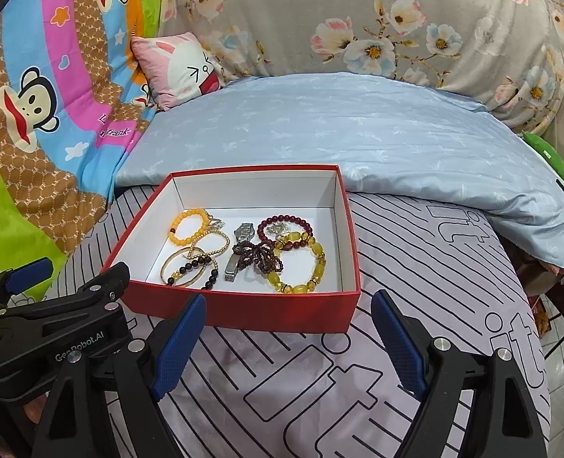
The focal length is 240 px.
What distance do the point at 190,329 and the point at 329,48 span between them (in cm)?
109.2

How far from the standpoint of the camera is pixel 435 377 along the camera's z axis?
0.165 feet

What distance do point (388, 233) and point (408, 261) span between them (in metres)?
0.05

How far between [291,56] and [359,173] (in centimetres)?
85.1

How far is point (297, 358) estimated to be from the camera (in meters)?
0.18

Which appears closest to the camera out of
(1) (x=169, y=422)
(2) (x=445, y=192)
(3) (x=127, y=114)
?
(1) (x=169, y=422)

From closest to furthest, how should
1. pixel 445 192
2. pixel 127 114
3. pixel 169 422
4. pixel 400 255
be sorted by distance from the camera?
pixel 169 422 → pixel 400 255 → pixel 445 192 → pixel 127 114

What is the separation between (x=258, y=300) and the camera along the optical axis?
0.16 meters

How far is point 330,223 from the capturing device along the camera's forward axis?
12.00 inches

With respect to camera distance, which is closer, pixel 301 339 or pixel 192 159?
pixel 301 339

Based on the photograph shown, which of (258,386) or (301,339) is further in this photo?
(301,339)

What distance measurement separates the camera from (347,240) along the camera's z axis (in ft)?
0.71

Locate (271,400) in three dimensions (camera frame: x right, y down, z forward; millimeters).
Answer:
(-9, 135, 158)

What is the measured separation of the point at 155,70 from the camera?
2.178 ft

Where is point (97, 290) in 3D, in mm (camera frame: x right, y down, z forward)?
(-87, 29, 88)

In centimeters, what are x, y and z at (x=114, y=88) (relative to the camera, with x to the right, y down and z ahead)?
(-52.2, -43.6, 52.6)

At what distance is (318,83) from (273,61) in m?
0.26

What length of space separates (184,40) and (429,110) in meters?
0.98

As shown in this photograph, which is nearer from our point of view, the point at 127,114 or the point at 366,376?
the point at 366,376

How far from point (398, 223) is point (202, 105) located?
2.322 feet

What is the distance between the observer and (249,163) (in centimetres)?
36.8

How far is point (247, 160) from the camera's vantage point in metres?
0.38

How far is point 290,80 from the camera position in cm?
86.3
